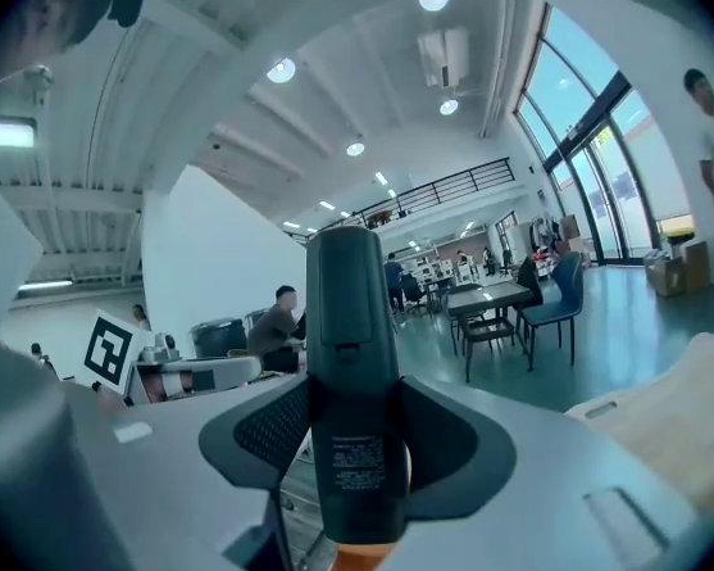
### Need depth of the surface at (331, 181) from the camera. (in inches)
260.7in

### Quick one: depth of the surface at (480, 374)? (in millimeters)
1377mm

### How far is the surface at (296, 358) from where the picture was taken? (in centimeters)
160.4cm

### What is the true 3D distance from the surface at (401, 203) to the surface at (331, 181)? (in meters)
2.732m

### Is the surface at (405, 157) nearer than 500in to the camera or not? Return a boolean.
true

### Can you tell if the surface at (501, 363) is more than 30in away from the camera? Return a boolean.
true

